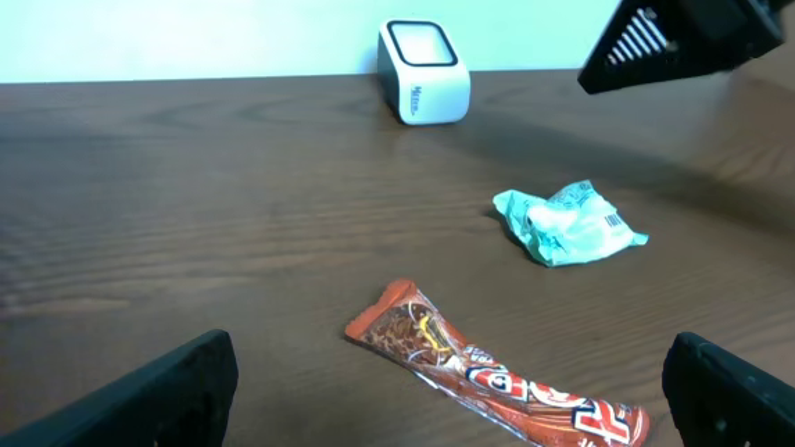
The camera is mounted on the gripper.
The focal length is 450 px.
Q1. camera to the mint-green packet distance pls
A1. 37.8 centimeters.

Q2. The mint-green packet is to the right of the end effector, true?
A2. Yes.

